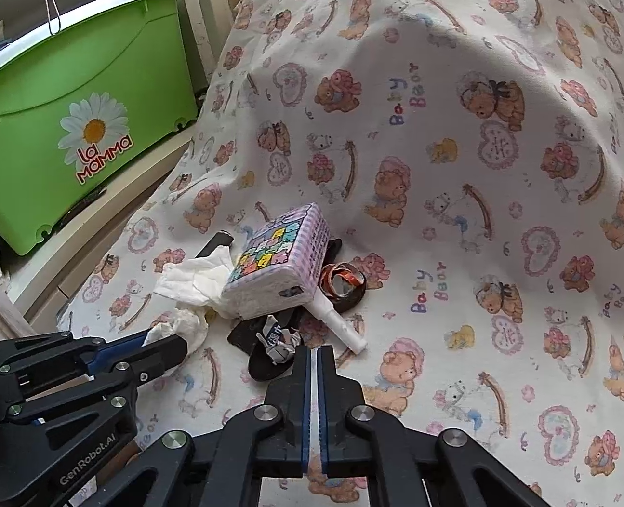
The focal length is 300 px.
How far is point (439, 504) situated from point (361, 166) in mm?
186

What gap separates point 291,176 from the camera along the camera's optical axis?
0.23m

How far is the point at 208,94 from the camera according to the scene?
31.7cm

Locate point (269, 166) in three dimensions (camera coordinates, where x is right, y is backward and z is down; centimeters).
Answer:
(-3.5, -24.0, -7.3)

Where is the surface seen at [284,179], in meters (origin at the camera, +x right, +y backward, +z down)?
(-0.022, -0.235, -0.060)

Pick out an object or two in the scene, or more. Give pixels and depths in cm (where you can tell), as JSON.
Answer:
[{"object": "pastel tissue pack", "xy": [278, 256], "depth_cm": 15.4}, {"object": "crumpled wrapper", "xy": [276, 337], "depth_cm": 16.1}, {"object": "tape ring", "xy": [343, 283]}, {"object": "white stick", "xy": [338, 321], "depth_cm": 16.5}]

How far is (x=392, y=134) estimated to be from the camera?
0.17 metres

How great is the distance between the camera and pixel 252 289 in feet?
0.52

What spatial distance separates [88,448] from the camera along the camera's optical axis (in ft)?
0.20

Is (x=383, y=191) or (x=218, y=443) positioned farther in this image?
(x=383, y=191)

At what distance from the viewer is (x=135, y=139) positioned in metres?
0.37

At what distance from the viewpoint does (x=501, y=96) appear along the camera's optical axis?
12.1 cm

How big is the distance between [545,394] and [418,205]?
145 millimetres

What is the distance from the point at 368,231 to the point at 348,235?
1.6cm

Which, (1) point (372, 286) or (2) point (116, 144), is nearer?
(1) point (372, 286)

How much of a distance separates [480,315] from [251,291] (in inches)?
5.50

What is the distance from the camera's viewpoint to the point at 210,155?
295 millimetres
